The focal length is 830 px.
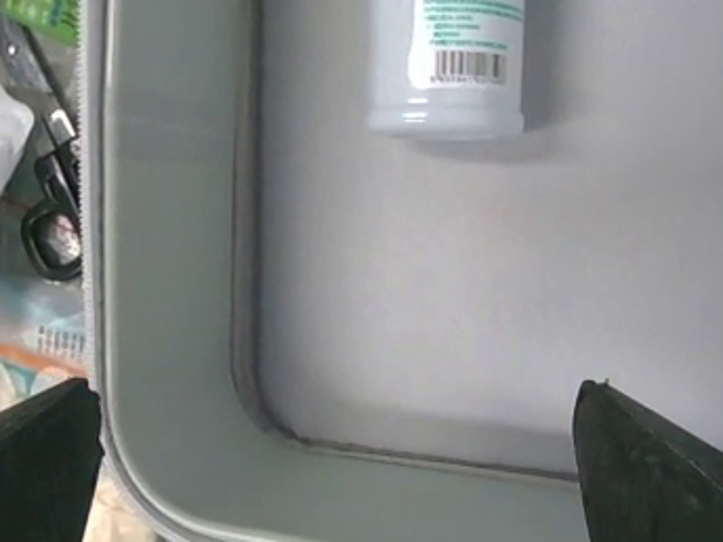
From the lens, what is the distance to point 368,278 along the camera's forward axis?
283mm

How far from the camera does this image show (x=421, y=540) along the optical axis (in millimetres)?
214

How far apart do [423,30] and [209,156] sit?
0.081m

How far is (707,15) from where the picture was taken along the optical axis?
9.35 inches

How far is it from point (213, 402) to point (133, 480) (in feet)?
0.153

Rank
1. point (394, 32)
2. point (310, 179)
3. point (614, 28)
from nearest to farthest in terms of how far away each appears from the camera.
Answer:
1. point (394, 32)
2. point (614, 28)
3. point (310, 179)

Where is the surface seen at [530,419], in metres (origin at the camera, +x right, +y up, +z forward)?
(0.054, -0.047, 0.262)

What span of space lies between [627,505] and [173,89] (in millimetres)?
176

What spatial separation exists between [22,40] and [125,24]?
0.417 ft

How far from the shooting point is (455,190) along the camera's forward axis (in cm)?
26.8

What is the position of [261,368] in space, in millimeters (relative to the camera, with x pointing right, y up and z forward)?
(-36, -35, 295)

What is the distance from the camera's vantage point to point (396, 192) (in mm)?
277

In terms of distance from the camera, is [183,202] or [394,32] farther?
[183,202]

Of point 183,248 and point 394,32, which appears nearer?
point 394,32

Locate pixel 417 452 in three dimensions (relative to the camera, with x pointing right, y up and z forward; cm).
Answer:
(1.9, -6.2, 28.1)

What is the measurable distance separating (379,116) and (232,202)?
0.224 feet

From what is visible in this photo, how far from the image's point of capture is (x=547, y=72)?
0.254 metres

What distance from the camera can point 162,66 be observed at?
23.5 centimetres

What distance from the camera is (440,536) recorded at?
0.218m

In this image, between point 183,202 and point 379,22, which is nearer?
point 379,22

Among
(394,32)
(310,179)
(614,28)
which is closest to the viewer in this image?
(394,32)

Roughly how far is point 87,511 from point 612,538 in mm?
87

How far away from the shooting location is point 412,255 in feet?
0.905
